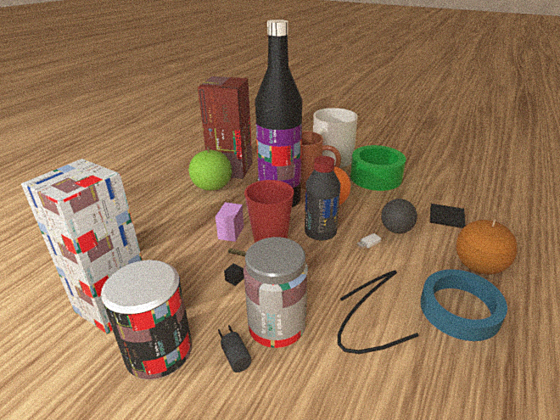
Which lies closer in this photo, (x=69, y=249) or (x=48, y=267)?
(x=69, y=249)

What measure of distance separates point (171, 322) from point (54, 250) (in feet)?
0.53

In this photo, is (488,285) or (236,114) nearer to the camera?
(488,285)

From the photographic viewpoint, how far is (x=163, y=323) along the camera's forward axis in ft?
1.31

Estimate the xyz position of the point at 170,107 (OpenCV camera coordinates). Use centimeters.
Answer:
(-31.3, -29.4, 116.0)

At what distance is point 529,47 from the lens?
6.080ft

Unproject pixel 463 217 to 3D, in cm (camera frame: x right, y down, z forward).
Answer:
(31.6, 1.3, 67.5)

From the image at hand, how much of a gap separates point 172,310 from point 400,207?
376 mm

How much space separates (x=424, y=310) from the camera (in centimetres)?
50.3

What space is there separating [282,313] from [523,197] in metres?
0.56

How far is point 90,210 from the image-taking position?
41.8cm

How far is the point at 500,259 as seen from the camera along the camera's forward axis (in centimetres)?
52.2

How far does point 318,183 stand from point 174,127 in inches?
22.71

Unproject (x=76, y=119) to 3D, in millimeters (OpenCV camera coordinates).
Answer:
(-536, -241, 1085)

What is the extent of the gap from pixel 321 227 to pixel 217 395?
0.29 m

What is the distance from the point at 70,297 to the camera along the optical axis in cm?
50.3

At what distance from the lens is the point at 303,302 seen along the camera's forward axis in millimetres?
446

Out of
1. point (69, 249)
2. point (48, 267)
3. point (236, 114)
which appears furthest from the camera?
point (236, 114)

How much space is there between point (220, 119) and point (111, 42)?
1.50 meters

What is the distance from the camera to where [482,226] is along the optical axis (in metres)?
0.54

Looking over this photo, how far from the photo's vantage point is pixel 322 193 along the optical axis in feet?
1.93

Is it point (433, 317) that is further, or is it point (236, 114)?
point (236, 114)

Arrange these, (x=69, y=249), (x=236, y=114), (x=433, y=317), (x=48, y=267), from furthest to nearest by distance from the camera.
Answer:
(x=236, y=114)
(x=48, y=267)
(x=433, y=317)
(x=69, y=249)
